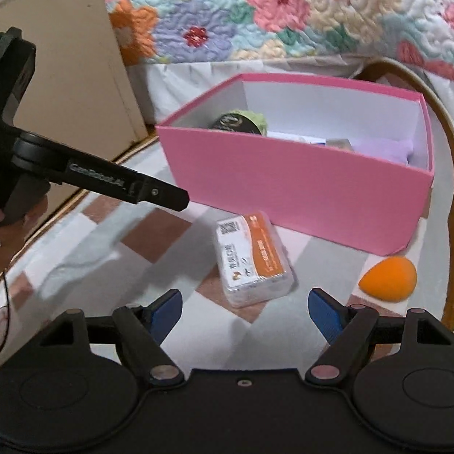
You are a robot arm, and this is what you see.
(1) Suppose the arm on whichever side of the frame is closer handles the orange egg-shaped sponge. Is that the right-side arm?
[A] yes
[B] no
Solution: A
(2) Turning the picture 90 degrees anticlockwise into portrait, which half would hold the orange egg-shaped sponge, the top or bottom?
[A] bottom
[B] top
Solution: B
